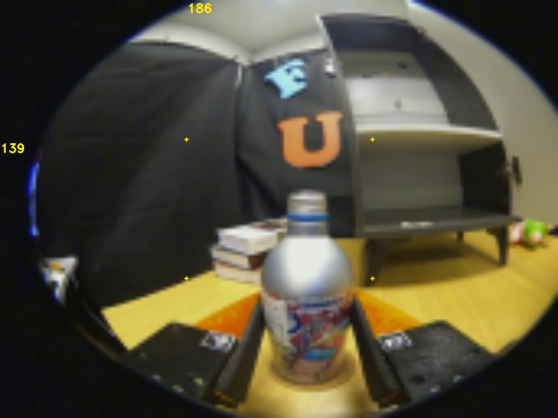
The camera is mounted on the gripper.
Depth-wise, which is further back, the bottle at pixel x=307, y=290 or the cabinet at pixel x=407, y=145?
the cabinet
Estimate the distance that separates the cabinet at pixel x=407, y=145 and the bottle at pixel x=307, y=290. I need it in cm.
about 39.6 centimetres
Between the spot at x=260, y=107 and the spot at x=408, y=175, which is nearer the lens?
the spot at x=408, y=175
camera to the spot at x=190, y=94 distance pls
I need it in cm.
about 68.3 centimetres
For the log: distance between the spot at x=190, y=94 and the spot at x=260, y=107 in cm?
about 38.9 centimetres
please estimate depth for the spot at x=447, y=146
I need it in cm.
about 26.9 centimetres
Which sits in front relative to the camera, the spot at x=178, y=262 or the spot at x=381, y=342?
the spot at x=381, y=342
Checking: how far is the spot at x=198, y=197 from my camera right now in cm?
about 75.7 centimetres
